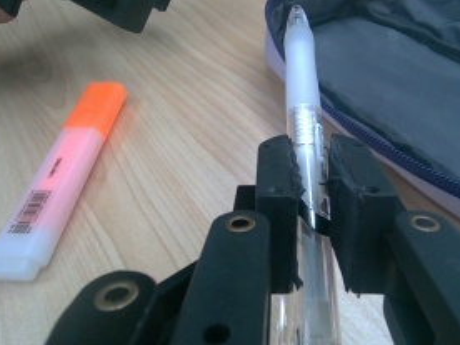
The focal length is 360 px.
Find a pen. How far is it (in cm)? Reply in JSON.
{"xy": [20, 252], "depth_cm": 15.7}
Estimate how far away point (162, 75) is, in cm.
25.5
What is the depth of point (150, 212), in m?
0.18
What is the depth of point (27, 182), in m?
0.20
